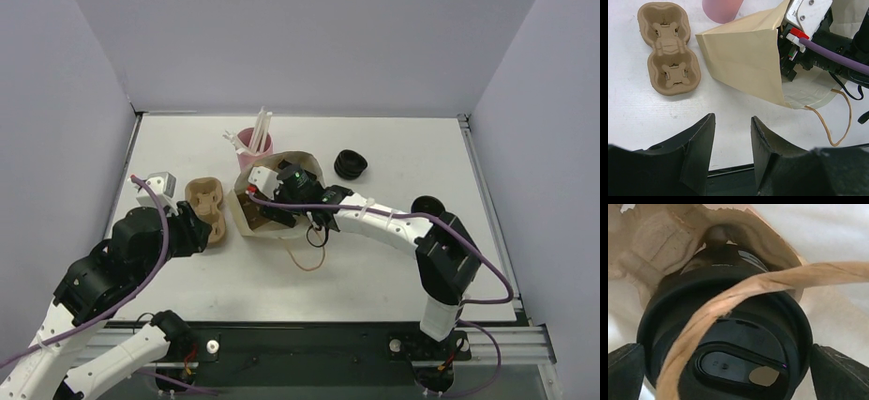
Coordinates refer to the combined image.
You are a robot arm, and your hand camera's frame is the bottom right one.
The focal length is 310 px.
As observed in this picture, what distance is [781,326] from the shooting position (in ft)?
0.421

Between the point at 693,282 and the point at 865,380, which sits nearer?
the point at 865,380

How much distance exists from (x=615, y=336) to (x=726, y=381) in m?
0.125

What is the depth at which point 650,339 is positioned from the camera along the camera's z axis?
138mm

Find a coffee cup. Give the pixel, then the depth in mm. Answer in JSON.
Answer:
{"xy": [737, 373], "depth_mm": 146}

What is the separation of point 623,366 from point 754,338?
0.182ft

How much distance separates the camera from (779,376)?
0.479 ft

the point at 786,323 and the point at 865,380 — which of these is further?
the point at 786,323

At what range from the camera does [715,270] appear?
0.439 feet

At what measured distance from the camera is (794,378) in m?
0.139

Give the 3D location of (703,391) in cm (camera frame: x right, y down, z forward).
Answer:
(-1.7, 4.2, 14.5)

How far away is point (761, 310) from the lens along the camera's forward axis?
12.7cm

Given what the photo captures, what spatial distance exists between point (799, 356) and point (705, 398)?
4.9 cm

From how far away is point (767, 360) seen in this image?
0.453 feet

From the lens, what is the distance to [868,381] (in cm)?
9.8

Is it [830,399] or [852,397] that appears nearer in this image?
[852,397]

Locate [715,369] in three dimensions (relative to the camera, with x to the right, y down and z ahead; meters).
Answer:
(-0.011, 0.032, 0.145)
